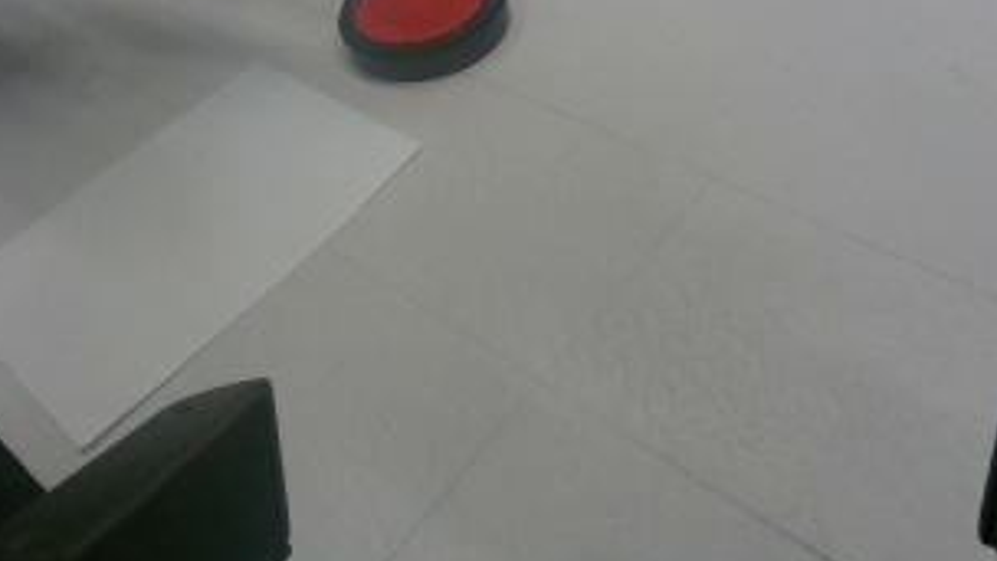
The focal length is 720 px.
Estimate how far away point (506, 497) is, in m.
0.19
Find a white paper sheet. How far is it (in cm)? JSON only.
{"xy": [109, 290], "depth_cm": 24.1}
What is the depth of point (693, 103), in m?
0.25
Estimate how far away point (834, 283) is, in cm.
20.7
